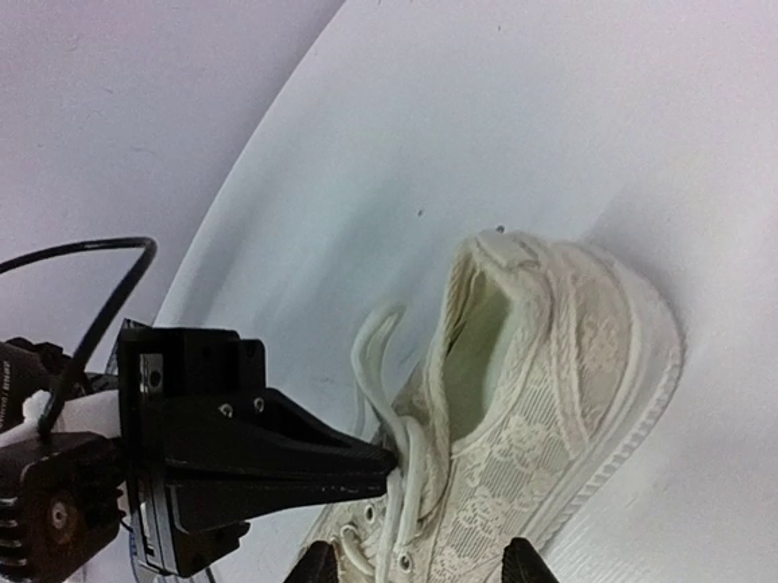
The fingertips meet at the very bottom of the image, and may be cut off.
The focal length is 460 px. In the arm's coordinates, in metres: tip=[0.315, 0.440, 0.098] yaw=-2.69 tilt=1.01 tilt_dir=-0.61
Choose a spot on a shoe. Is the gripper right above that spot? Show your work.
Shoe: at (545, 377)
Going straight down, the gripper lands at: (559, 527)
Error right in the image ≈ 0.016 m (as if seen from straight overhead; perspective puts the point's pixel left of the landing spot)
Error up in the image ≈ 0.044 m
Image right, in the arm's axes = (cos(yaw), sin(yaw)) = (cos(-2.69), sin(-2.69)) = (-0.900, -0.436)
Image up, in the arm's axes = (-sin(yaw), cos(yaw)) = (0.436, -0.900)
Move = error right × image right + error up × image up = 0.016 × (-0.900, -0.436) + 0.044 × (0.436, -0.900) = (0.005, -0.047) m
New position = tip + move = (0.315, 0.440) + (0.005, -0.047) = (0.320, 0.393) m
Distance to move = √(0.005² + (-0.047)²) = 0.047 m
Lined up (within 0.02 m)? 0.047 ≥ 0.02, so no
